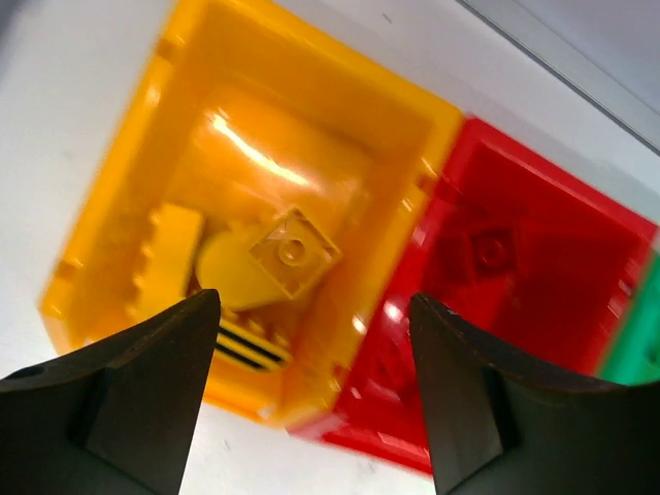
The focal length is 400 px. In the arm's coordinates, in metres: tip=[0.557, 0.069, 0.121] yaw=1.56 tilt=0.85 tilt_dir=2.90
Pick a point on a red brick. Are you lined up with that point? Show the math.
Red brick: at (489, 251)
Spot straight below the gripper: (289, 281)
Error right in the image ≈ 0.108 m
Error up in the image ≈ 0.015 m
Image right, in the arm's axes = (cos(yaw), sin(yaw)) = (cos(1.56), sin(1.56)) = (0.011, 1.000)
Image up, in the arm's axes = (-sin(yaw), cos(yaw)) = (-1.000, 0.011)
Move = error right × image right + error up × image up = 0.108 × (0.011, 1.000) + 0.015 × (-1.000, 0.011) = (-0.014, 0.108) m
New position = tip + move = (0.557, 0.069) + (-0.014, 0.108) = (0.543, 0.177) m
Length of the move = √((-0.014)² + 0.108²) = 0.109 m
Lined up (within 0.02 m)? 0.109 ≥ 0.02, so no
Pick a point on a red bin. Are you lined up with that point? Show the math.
Red bin: at (547, 278)
Spot straight below the gripper: (289, 281)
Error right in the image ≈ 0.152 m
Error up in the image ≈ -0.002 m
Image right, in the arm's axes = (cos(yaw), sin(yaw)) = (cos(1.56), sin(1.56)) = (0.011, 1.000)
Image up, in the arm's axes = (-sin(yaw), cos(yaw)) = (-1.000, 0.011)
Move = error right × image right + error up × image up = 0.152 × (0.011, 1.000) + (-0.002) × (-1.000, 0.011) = (0.004, 0.152) m
New position = tip + move = (0.557, 0.069) + (0.004, 0.152) = (0.561, 0.221) m
Length of the move = √(0.004² + 0.152²) = 0.152 m
Lined up (within 0.02 m)? 0.152 ≥ 0.02, so no
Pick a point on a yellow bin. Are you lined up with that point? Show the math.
Yellow bin: at (124, 206)
Spot straight below the gripper: (289, 281)
Error right in the image ≈ -0.070 m
Error up in the image ≈ 0.035 m
Image right, in the arm's axes = (cos(yaw), sin(yaw)) = (cos(1.56), sin(1.56)) = (0.011, 1.000)
Image up, in the arm's axes = (-sin(yaw), cos(yaw)) = (-1.000, 0.011)
Move = error right × image right + error up × image up = -0.070 × (0.011, 1.000) + 0.035 × (-1.000, 0.011) = (-0.036, -0.070) m
New position = tip + move = (0.557, 0.069) + (-0.036, -0.070) = (0.521, -0.001) m
Length of the move = √((-0.036)² + (-0.070)²) = 0.079 m
Lined up (within 0.02 m)? 0.079 ≥ 0.02, so no
